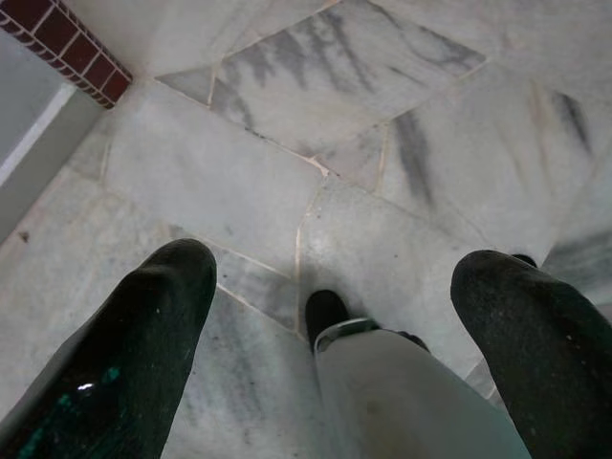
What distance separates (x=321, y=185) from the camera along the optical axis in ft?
2.199

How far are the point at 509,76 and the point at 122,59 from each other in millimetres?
683

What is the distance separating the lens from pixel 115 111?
67.4 cm

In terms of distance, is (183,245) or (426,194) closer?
(183,245)

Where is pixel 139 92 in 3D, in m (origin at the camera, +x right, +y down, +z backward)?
(-0.298, -0.240, -0.677)

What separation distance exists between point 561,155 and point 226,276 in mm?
618

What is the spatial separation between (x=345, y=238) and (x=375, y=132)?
0.633 feet

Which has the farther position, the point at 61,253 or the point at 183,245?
the point at 61,253

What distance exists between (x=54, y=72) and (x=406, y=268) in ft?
2.026

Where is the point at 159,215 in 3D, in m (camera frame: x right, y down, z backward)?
(-0.257, -0.024, -0.663)

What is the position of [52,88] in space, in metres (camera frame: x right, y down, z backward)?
(-0.382, -0.209, -0.573)

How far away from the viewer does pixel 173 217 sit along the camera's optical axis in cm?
66.3

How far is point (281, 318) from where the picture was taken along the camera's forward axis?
25.69 inches

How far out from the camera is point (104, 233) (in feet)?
2.166

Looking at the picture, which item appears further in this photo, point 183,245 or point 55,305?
point 55,305

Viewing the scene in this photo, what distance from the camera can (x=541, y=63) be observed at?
69.0 centimetres

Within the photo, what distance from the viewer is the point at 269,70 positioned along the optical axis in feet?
2.245

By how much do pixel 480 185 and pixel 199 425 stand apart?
622mm

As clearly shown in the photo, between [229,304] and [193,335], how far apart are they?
1.917ft

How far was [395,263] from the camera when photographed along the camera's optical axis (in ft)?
2.172

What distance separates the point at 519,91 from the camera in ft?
2.251
